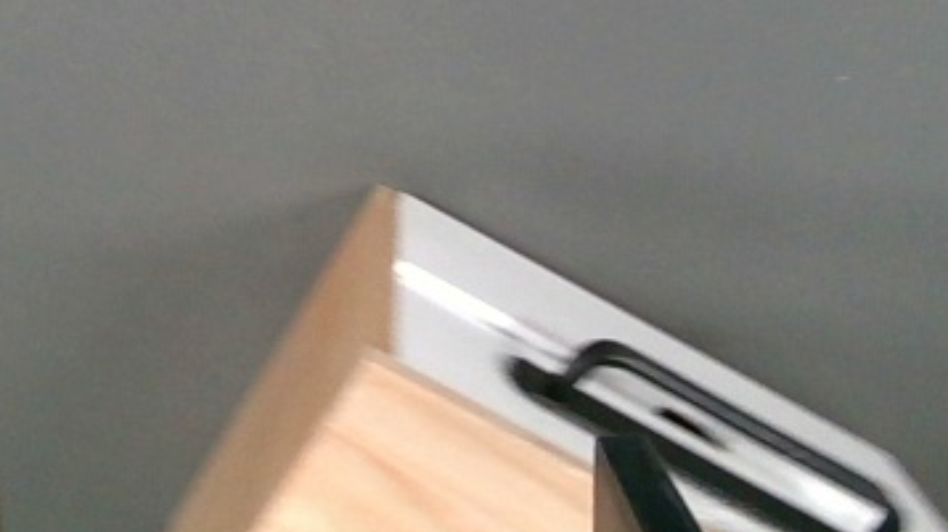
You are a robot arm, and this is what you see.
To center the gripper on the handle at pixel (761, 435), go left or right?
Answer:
I'm going with right.
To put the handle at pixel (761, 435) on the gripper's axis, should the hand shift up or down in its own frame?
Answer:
Move down.
